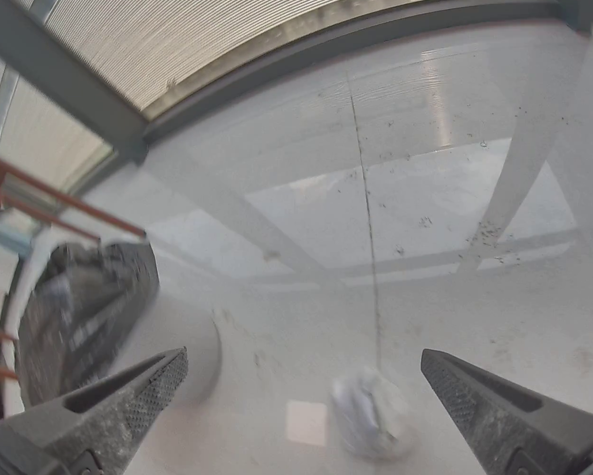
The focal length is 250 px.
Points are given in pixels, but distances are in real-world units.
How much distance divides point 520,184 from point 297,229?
13.59 inches

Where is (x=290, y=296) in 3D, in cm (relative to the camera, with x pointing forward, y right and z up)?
(35.9, -1.0, -8.7)

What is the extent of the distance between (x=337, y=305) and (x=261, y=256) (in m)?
0.156

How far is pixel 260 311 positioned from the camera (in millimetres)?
372

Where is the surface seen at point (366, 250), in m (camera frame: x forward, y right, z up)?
(0.335, 0.097, -0.019)

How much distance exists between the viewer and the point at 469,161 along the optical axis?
31.2 centimetres

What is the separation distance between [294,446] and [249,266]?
0.280 metres

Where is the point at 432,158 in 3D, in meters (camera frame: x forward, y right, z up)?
(0.342, 0.211, 0.124)

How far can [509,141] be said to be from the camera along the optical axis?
0.954 ft

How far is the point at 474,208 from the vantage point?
0.940 ft

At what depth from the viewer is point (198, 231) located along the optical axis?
514 millimetres

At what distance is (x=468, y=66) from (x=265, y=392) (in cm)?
70.0

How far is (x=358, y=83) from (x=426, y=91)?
0.158 m

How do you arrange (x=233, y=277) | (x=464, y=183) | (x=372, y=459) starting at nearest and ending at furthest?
(x=372, y=459), (x=464, y=183), (x=233, y=277)

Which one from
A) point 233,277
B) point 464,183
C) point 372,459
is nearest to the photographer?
point 372,459

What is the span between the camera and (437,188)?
321 mm

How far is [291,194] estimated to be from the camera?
1.430 feet

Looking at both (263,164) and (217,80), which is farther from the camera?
(217,80)

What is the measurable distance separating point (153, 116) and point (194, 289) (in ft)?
2.672

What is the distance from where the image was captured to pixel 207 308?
0.418m

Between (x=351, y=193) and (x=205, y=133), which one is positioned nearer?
(x=351, y=193)

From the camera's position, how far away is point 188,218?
55.0cm
